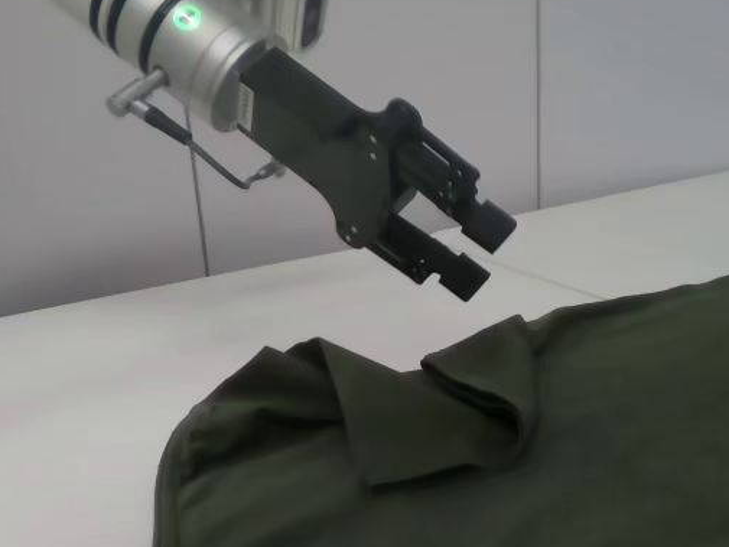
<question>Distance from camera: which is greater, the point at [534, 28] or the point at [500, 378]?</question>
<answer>The point at [534, 28].</answer>
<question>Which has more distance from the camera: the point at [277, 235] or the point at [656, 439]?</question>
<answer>The point at [277, 235].</answer>
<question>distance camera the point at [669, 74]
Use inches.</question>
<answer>42.0 inches.</answer>
